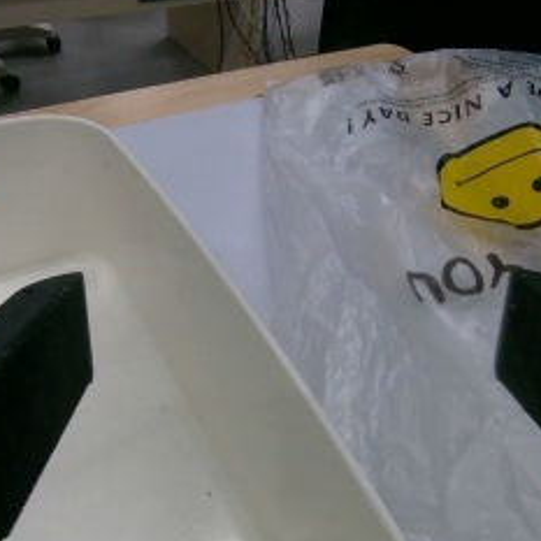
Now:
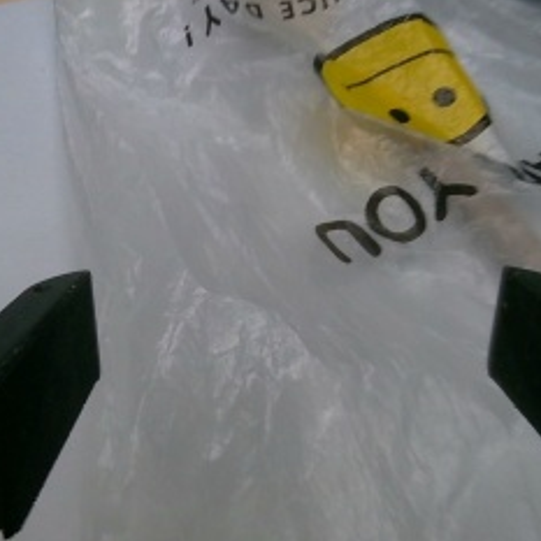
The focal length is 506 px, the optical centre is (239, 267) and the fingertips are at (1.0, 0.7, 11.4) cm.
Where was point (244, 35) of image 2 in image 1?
[392, 133]
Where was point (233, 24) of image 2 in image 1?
[385, 124]
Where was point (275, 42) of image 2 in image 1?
[414, 141]
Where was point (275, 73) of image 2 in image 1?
[408, 162]
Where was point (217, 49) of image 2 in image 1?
[369, 140]
